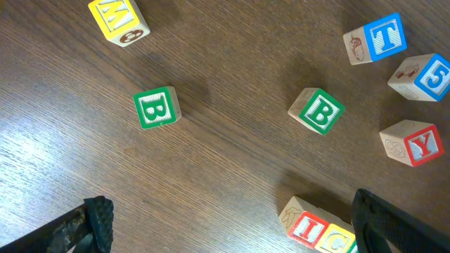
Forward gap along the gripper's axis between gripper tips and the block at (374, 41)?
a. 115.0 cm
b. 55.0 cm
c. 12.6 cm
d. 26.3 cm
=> c
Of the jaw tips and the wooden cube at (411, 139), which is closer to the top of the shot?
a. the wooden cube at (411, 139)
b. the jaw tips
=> a
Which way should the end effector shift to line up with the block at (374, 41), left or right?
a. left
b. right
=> b
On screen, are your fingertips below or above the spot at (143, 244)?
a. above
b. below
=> a
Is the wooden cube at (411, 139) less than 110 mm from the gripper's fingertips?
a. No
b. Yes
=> a
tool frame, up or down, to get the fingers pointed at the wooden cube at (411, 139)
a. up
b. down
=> b
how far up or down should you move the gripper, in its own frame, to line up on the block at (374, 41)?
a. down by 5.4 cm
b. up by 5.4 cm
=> b
